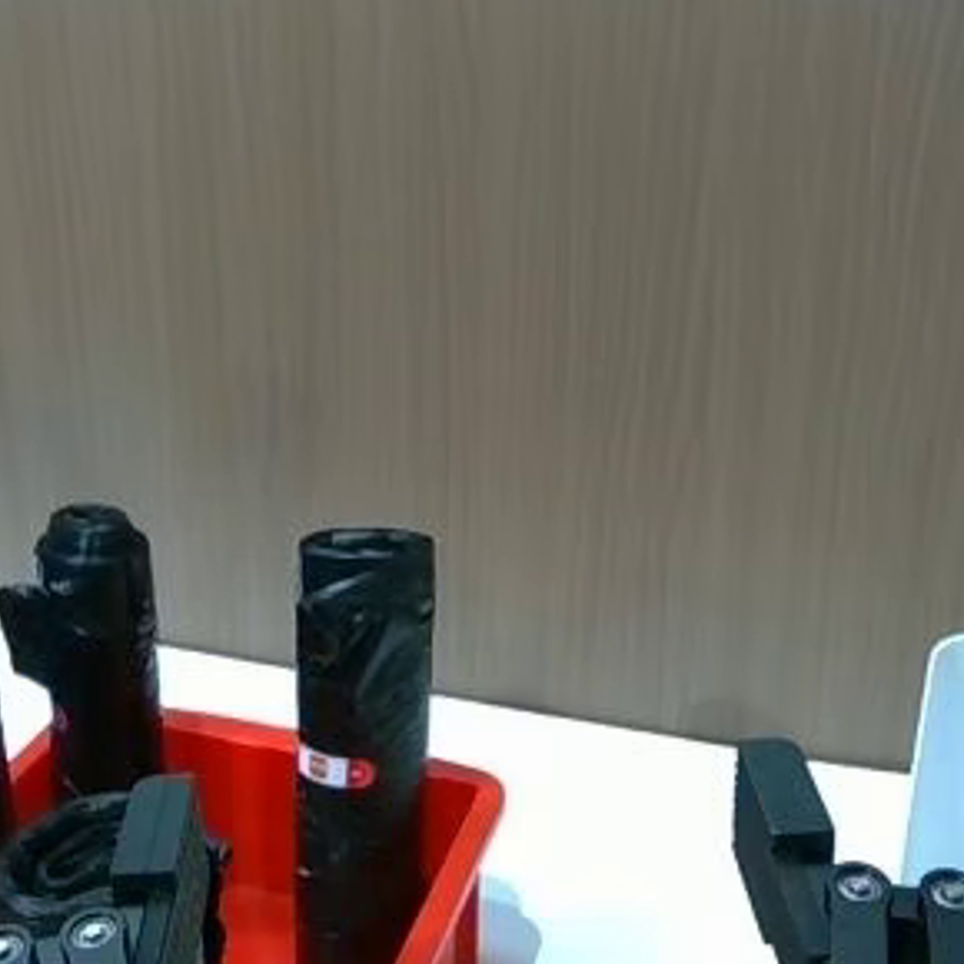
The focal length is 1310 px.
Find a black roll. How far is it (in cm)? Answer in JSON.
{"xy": [367, 583], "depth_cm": 41.8}
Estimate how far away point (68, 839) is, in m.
0.288
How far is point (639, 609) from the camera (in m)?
0.611
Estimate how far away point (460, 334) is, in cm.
59.6
